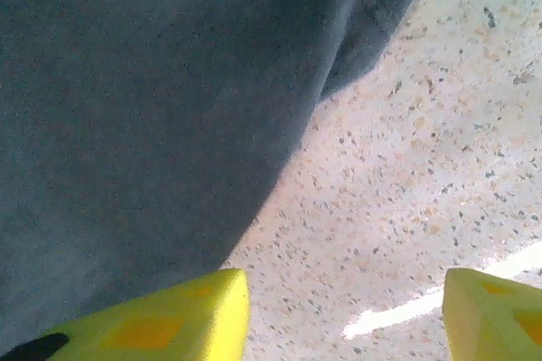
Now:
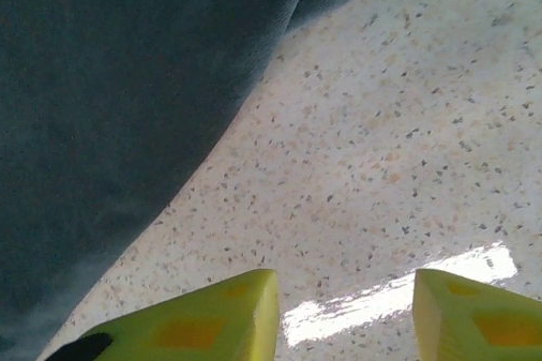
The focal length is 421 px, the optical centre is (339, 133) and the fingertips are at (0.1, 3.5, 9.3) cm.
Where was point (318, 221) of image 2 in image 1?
[367, 271]
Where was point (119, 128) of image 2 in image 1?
[167, 207]
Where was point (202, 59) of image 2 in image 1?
[241, 144]
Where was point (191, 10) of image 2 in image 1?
[222, 97]
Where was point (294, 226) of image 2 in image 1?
[345, 277]
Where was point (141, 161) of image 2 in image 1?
[193, 232]
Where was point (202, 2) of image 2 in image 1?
[232, 90]
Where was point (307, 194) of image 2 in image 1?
[354, 248]
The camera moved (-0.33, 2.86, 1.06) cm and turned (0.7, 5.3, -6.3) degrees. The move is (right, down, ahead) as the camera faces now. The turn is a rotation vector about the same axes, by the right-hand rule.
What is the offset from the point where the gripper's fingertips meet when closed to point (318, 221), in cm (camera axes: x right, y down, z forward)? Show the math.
In image 1: (367, 271)
Lens distortion: small
Without the rotation = (367, 271) rotated by (-0.7, -5.3, 6.3) degrees = (312, 277)
Disparity in y = 277 - 221 = 56 px
Pixels from centre = 277 - 133 = 144 px
Depth = (focal length * move down - pixels from centre * move ahead) / disparity = (421 * 2.86 - 144 * 1.06) / 56 = (1204.06 - 152.64) / 56 = 1051.42 / 56 = 18.8 cm
Right of the camera = (x - centre x) * depth / focal length = (318 - 339) * 18.8 / 421 = -0.9 cm
Down from the camera = (y - centre y) * depth / focal length = (221 - 133) * 18.8 / 421 = 3.9 cm
Offset = (right, down, depth) - fingertips = (-0.9, 3.9, 18.8) - (0.1, 3.5, 9.3) = (-1.0, 0.4, 9.5) cm
Between the fingers? no
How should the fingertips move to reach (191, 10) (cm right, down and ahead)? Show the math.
In image 1: (222, 97)
Lens distortion: small
Without the rotation = (222, 97) rotated by (-0.7, -5.3, 6.3) degrees = (184, 86)
Disparity in y = 86 - 10 = 76 px
Pixels from centre = 86 - 133 = -47 px
Depth = (focal length * move down - pixels from centre * move ahead) / disparity = (421 * 2.86 - (-47) * 1.06) / 76 = (1204.06 - (-49.82)) / 76 = 1253.88 / 76 = 16.5 cm
Right of the camera = (x - centre x) * depth / focal length = (191 - 339) * 16.5 / 421 = -5.8 cm
Down from the camera = (y - centre y) * depth / focal length = (10 - 133) * 16.5 / 421 = -4.8 cm
Offset = (right, down, depth) - fingertips = (-5.8, -4.8, 16.5) - (0.1, 3.5, 9.3) = (-5.9, -8.3, 7.2) cm
Between the fingers? no
